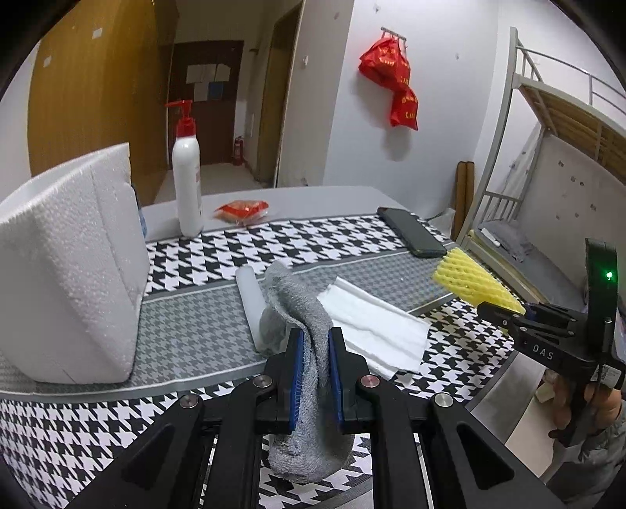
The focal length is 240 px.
Q1. From where this photo was taken, how far away is the surface at column 253, row 143? A rough figure will do.
A1. 2686 mm

Q2. Are the camera and the surface at column 233, row 126 separated by more than 5300 mm? (yes/no)
A2. no

Q3. Please report the distance between the lens and the surface at column 490, row 314. A rough figure will do.
A3. 190 mm

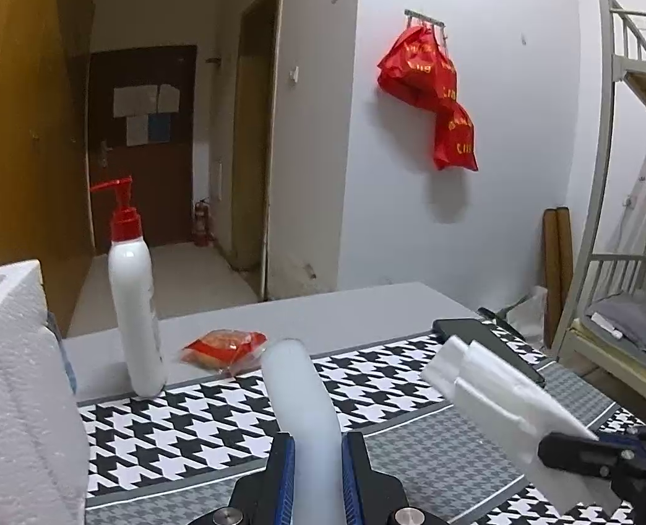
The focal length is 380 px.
Q4. From where this photo was taken, how far away is the surface at column 87, row 57? A rough figure will do.
A4. 2694 mm

Q5. Are the camera and the surface at column 468, row 224 separated by more than 2700 mm? (yes/no)
A5. no

Q6. Please report the distance between the lens and the surface at column 533, row 369. A rough figure will do.
A6. 384 mm

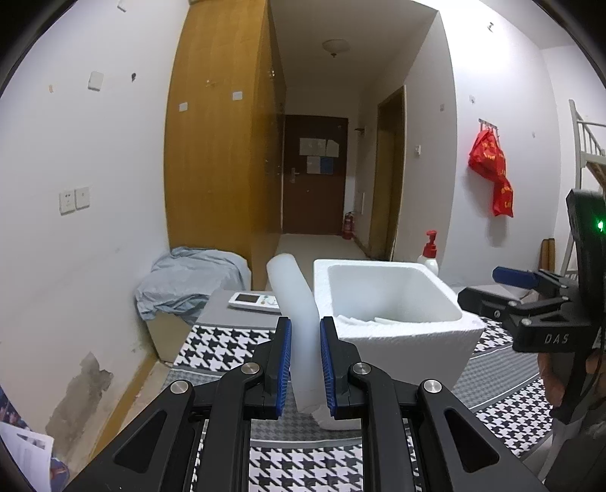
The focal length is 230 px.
Q7. From where this photo was taken, how far away is the surface at column 187, row 200? A rough figure will do.
A7. 1306 mm

Q8. Are the camera and the surface at column 177, row 293 separated by more than 600 mm? (yes/no)
A8. yes

Q9. Please report the distance between the lens and the surface at column 172, row 209. A rough figure will do.
A9. 1324 mm

